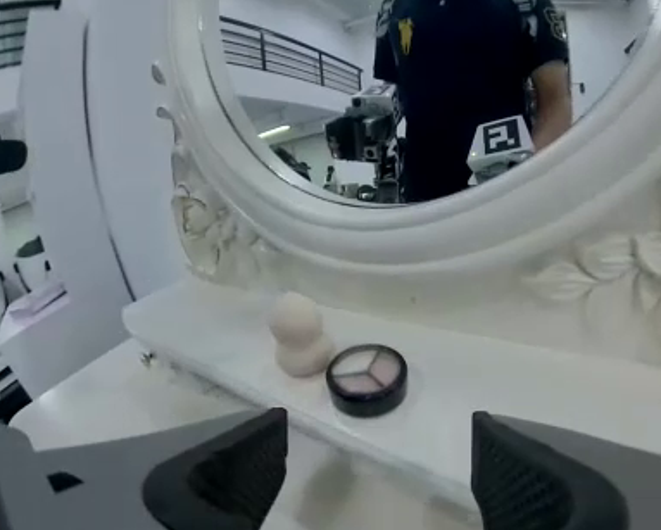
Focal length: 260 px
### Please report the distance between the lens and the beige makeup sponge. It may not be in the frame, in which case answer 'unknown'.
168 mm

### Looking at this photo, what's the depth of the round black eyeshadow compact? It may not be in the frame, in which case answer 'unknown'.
144 mm

